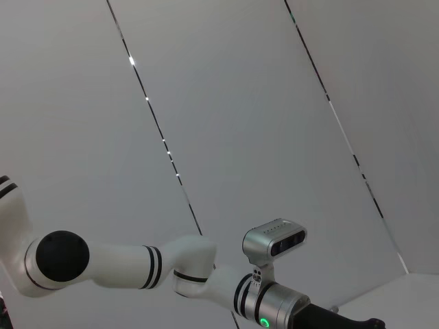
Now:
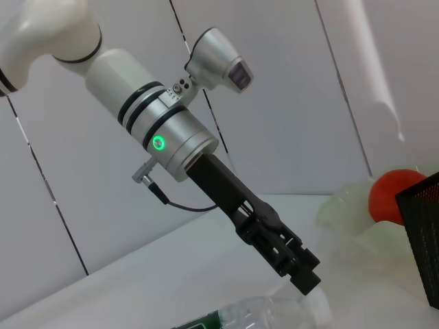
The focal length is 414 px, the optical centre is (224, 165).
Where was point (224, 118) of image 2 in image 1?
[382, 191]
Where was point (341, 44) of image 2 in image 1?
out of view
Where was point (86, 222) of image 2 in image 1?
hidden
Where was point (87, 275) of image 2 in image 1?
out of view
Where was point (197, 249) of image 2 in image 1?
out of view
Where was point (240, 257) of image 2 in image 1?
out of view
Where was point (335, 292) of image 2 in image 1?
out of view
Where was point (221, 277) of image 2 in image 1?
out of view
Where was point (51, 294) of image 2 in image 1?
out of view
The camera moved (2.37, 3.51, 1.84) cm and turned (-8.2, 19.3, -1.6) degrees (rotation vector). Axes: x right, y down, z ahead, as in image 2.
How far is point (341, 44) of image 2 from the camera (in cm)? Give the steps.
Match in image 1: out of view, so can't triangulate
Estimated depth ≈ 64.7 cm
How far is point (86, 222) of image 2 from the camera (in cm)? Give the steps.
Match in image 1: hidden, so can't triangulate
Estimated depth ≈ 91.1 cm
